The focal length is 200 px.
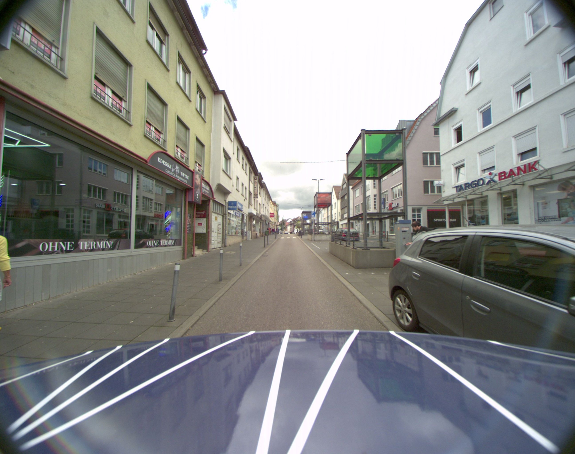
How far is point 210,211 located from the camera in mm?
11833

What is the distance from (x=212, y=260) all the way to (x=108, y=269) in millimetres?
4786

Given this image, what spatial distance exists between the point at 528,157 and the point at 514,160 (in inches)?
20.5

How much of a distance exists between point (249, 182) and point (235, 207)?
9476mm

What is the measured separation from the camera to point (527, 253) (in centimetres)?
158

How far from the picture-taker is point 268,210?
153ft

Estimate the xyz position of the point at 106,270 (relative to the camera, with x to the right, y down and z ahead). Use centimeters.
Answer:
(-468, 105, 519)

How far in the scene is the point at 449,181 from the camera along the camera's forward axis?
51.3ft

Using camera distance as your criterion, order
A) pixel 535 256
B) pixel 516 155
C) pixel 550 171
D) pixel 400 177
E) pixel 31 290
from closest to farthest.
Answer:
1. pixel 535 256
2. pixel 31 290
3. pixel 550 171
4. pixel 516 155
5. pixel 400 177

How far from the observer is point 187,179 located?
859cm

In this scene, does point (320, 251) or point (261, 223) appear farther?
point (261, 223)

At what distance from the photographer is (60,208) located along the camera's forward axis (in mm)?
9346

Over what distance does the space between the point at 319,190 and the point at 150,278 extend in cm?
2448

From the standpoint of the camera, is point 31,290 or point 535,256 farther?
point 31,290

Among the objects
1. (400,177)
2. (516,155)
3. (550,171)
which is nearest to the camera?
(550,171)

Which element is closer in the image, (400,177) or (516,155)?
(516,155)

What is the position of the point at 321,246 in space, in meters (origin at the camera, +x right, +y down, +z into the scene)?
(2.77, 1.45, 16.74)

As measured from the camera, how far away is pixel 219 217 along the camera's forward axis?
13859 mm

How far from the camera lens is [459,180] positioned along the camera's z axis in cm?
1495

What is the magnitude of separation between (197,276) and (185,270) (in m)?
1.06

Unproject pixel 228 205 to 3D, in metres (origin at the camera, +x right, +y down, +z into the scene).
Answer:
(-4.49, -1.79, 15.05)

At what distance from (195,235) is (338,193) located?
47.6 m

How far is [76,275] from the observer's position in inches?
174
